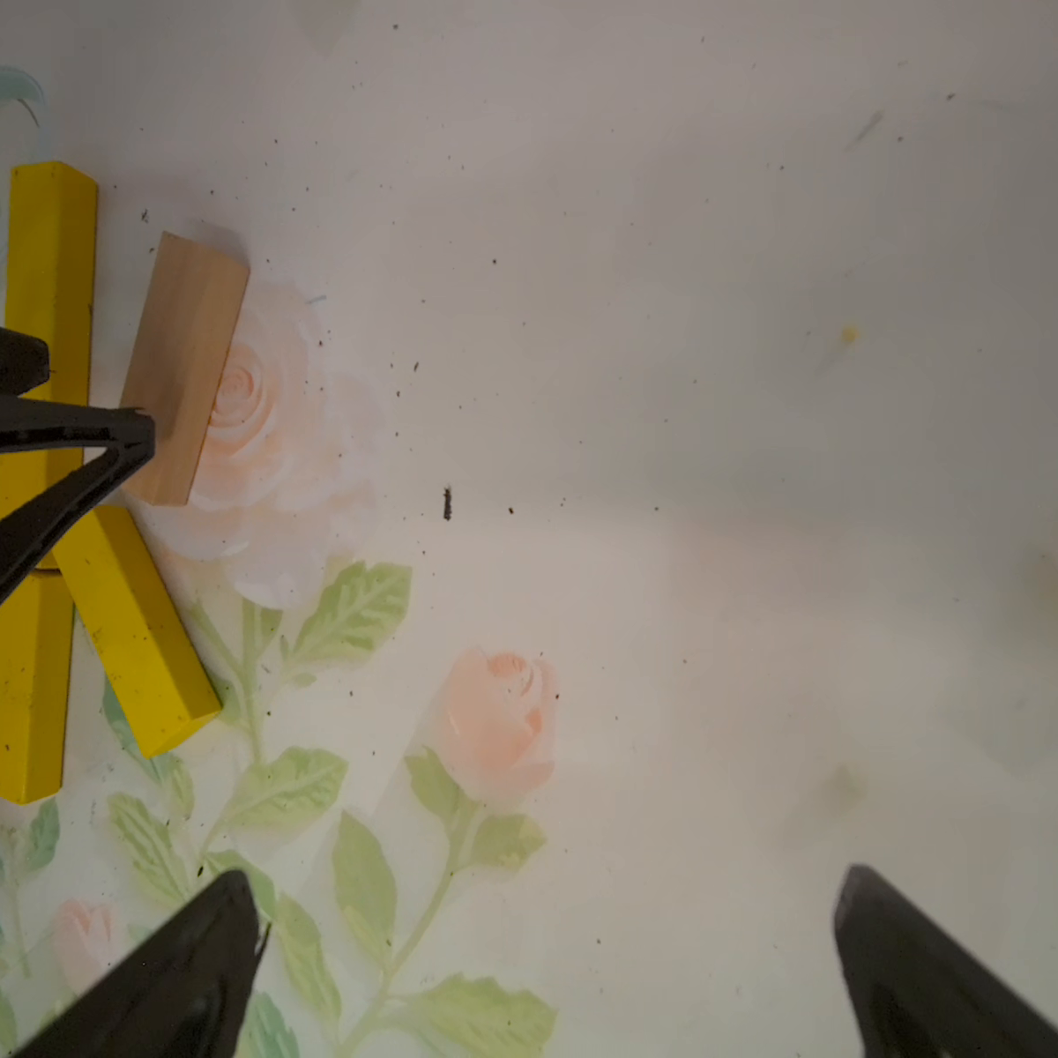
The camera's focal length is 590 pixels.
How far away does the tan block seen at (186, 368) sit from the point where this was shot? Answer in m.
0.228 m or so.
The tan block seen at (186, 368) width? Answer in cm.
3.7 cm, roughly.
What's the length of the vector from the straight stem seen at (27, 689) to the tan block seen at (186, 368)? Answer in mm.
About 144 mm.
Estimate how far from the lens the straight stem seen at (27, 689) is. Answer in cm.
Close to 24.8 cm.
